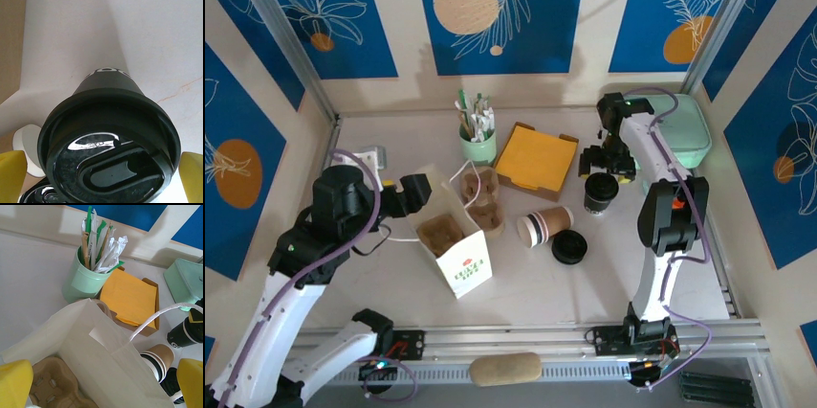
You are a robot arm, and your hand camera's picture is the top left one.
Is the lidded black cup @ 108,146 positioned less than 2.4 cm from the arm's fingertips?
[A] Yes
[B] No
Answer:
A
